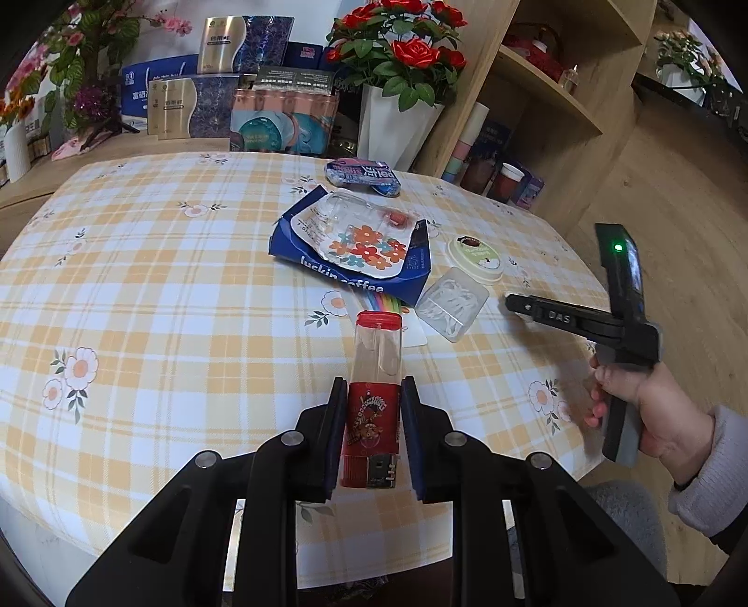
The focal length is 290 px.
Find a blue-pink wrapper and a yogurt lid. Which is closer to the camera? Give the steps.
Blue-pink wrapper: at (363, 175), depth ≈ 42.3 cm
Yogurt lid: at (475, 255), depth ≈ 35.8 cm
Depths: 35.8 < 42.3
Answer: yogurt lid
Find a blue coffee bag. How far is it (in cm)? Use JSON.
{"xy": [412, 281], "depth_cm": 24.5}
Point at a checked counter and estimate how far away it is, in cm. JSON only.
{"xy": [164, 280], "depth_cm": 21.2}
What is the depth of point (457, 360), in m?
0.254
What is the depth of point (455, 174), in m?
0.614
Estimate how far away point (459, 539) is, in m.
0.043
